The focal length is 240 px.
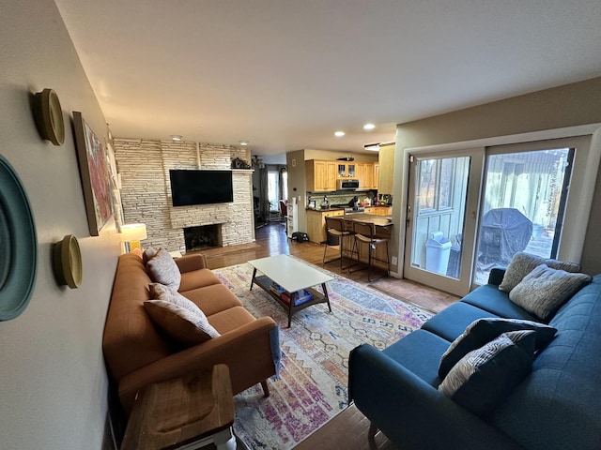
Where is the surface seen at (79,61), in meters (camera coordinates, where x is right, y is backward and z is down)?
(-1.50, -1.62, -1.11)

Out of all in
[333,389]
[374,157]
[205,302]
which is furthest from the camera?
[374,157]

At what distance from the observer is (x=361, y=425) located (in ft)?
5.12

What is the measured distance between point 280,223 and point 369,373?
26.7 ft

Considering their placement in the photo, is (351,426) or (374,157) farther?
(374,157)

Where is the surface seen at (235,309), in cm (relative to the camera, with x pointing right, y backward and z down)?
(-58, -212, 75)

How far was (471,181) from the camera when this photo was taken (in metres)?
2.95

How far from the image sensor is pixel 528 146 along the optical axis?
2506mm

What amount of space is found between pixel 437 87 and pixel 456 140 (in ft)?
3.36

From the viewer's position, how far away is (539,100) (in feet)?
7.64

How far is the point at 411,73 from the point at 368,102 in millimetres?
712

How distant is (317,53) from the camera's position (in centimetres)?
164

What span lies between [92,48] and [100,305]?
5.33 feet

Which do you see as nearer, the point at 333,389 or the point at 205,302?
the point at 333,389

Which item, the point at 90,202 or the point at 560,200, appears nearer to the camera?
the point at 90,202

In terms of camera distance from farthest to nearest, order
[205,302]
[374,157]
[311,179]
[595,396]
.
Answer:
[374,157] → [311,179] → [205,302] → [595,396]

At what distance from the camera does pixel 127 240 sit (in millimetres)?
3131

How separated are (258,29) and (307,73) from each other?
0.62 metres

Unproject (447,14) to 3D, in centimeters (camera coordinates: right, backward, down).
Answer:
(78, -126, -111)

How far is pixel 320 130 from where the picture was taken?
399 centimetres

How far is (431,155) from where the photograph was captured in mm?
3305

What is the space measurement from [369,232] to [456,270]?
50.0 inches

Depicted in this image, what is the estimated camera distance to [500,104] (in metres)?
2.57
